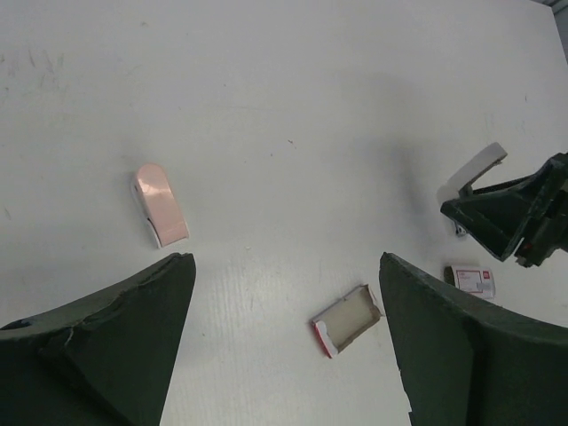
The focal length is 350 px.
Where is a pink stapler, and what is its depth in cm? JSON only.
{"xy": [151, 185], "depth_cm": 26.2}
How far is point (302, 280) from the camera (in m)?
0.34
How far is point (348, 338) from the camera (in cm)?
34.5
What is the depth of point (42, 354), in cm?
6.0
